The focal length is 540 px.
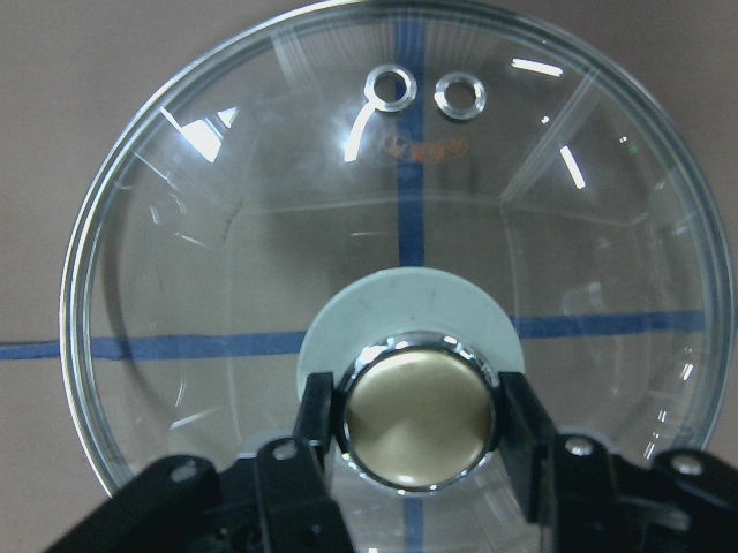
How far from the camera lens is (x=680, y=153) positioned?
0.204m

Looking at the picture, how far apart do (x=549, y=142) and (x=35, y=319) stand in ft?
0.702

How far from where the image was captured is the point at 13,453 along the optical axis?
0.233 m

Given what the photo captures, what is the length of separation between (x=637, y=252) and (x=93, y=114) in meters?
0.215

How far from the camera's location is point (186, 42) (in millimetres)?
187

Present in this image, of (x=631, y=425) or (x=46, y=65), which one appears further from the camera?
(x=631, y=425)

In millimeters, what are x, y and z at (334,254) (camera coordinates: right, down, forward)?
(-17, -8, 214)

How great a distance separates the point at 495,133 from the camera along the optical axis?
0.665ft

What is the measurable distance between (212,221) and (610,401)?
7.40 inches

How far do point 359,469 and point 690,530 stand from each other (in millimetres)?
80

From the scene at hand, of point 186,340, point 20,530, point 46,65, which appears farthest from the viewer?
point 20,530

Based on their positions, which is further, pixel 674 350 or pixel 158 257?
pixel 674 350

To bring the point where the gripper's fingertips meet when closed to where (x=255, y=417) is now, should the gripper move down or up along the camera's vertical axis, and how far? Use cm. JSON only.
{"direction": "down", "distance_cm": 2.4}

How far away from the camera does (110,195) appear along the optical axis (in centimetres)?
20.2

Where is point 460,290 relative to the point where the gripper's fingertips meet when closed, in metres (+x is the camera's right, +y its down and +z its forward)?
(0.013, -0.034, 0.001)

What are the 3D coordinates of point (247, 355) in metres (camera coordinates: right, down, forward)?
(-0.055, 0.034, 0.225)

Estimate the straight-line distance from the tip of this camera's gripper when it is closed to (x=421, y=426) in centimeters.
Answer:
1.5

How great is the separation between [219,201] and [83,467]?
0.451 ft

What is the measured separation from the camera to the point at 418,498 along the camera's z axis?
9.82 inches

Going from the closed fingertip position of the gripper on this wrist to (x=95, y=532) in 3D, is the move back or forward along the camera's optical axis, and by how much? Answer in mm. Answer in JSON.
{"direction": "back", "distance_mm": 72}

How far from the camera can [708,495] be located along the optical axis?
0.094m

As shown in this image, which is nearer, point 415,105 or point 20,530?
point 415,105

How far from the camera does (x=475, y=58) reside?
19.4cm

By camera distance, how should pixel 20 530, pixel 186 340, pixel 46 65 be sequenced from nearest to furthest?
pixel 46 65 → pixel 186 340 → pixel 20 530

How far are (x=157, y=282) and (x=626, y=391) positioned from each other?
0.676 feet

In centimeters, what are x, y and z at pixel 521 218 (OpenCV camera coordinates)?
(5.7, -2.2, 21.3)

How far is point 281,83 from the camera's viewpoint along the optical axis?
193mm
